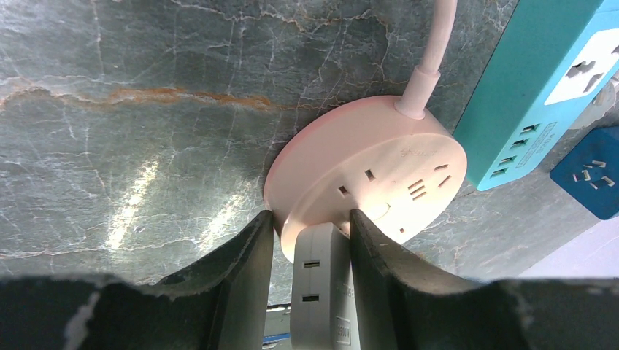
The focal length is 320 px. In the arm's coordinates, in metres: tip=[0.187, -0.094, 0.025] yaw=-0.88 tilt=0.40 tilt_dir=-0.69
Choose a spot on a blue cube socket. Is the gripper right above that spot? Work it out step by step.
Blue cube socket: at (585, 174)
Where the gripper would land: (310, 215)
Offset right in the picture ~ 0.261 m
Offset up in the picture ~ -0.078 m, ignoring height (the point only appears above the landing spot because of the viewpoint)
Picture right, in the arm's axes = (cos(yaw), sin(yaw)) = (cos(-0.88), sin(-0.88)) = (0.637, -0.771)
Picture up, in the arm's axes = (-sin(yaw), cos(yaw)) = (0.771, 0.637)
Move = offset right * picture right + offset up * picture up = 0.261 * (0.637, -0.771) + (-0.078) * (0.771, 0.637) = (0.106, -0.251) m
Goal = tip + move = (0.187, -0.094) + (0.106, -0.251) = (0.293, -0.345) m
Distance to move = sqrt(0.106**2 + (-0.251)**2) = 0.272 m
Lined up (within 0.02 m)? 0.272 >= 0.02, so no
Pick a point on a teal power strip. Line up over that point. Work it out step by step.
Teal power strip: at (551, 68)
Where the gripper would land: (310, 215)
Offset right in the picture ~ 0.105 m
Offset up in the picture ~ 0.058 m
Picture right, in the arm's axes = (cos(yaw), sin(yaw)) = (cos(-0.88), sin(-0.88)) = (0.637, -0.771)
Picture up, in the arm's axes = (-sin(yaw), cos(yaw)) = (0.771, 0.637)
Move = offset right * picture right + offset up * picture up = 0.105 * (0.637, -0.771) + 0.058 * (0.771, 0.637) = (0.112, -0.044) m
Goal = tip + move = (0.187, -0.094) + (0.112, -0.044) = (0.299, -0.138) m
Distance to move = sqrt(0.112**2 + (-0.044)**2) = 0.120 m
Lined up already (within 0.02 m)? 0.120 >= 0.02, so no
